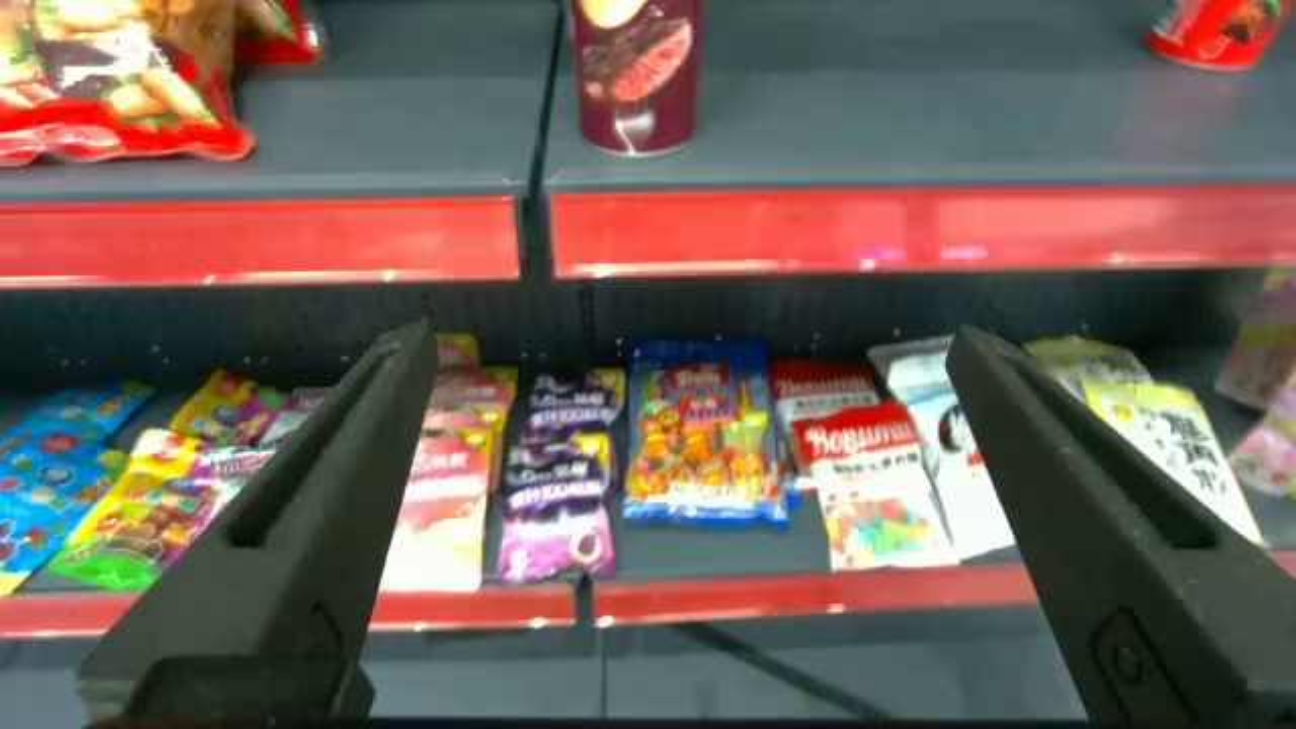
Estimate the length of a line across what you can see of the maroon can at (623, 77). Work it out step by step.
Actual span ≈ 6.0 cm
Edges: (578, 77), (697, 77)
Apparent span = 697 − 578 = 119 px
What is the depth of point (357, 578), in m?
0.092
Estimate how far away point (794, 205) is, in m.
0.328
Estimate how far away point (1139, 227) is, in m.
0.341
